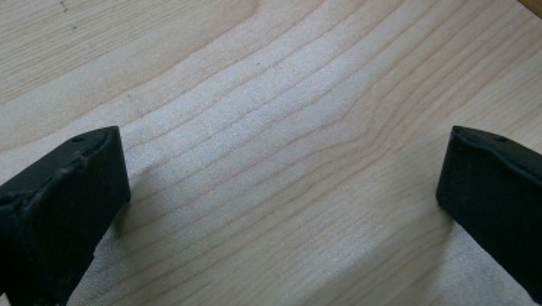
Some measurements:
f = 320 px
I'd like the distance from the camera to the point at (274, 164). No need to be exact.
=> Around 10 centimeters
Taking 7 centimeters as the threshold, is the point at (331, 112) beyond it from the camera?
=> Yes
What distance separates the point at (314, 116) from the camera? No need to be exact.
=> Around 11 centimeters
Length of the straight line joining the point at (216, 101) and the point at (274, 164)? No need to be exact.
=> Around 3 centimeters
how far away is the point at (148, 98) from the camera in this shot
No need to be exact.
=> Around 11 centimeters
